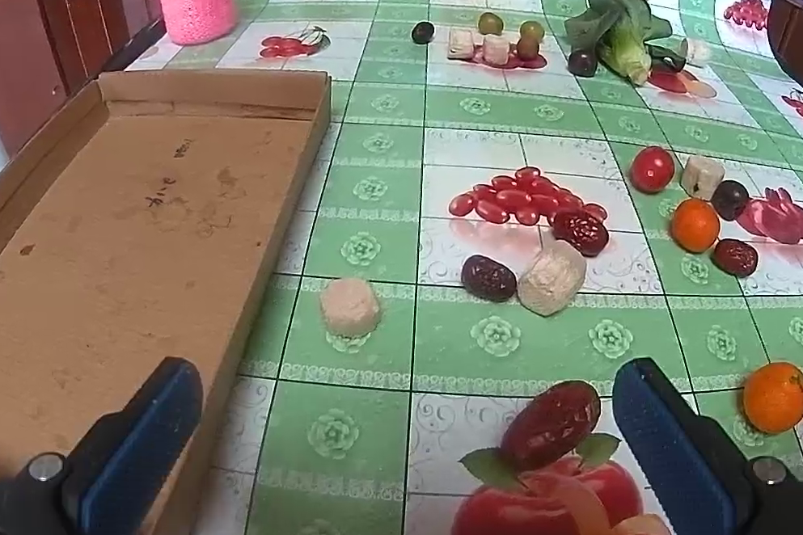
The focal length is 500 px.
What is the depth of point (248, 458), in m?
0.173
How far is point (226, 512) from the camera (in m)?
0.156
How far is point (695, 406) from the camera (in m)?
0.191
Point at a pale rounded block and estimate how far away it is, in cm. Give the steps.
Position in the image: (352, 311)
Edge pixels: (320, 307), (380, 307)
Span in the image = 380 - 320 = 60 px
Actual span ~ 2.6 cm
Distance = focal length * actual span / span in the image = 500 * 2.6 / 60 = 21.7 cm
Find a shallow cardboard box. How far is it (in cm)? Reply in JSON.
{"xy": [128, 242], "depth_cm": 25.1}
